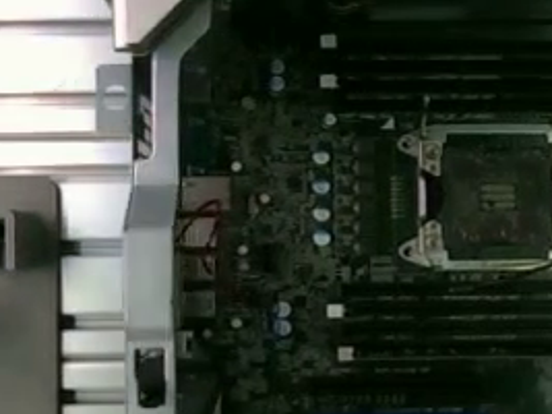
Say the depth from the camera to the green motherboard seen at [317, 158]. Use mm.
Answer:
416 millimetres.
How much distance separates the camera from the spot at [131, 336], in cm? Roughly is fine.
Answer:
Its depth is about 27 centimetres.
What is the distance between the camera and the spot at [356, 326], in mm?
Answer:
About 418 millimetres from the camera.
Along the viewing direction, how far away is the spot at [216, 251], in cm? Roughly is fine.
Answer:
It's roughly 41 centimetres from the lens.
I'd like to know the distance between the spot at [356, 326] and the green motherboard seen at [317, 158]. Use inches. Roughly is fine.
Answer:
Estimated: 3 inches.
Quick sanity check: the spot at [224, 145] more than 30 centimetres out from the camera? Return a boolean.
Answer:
true
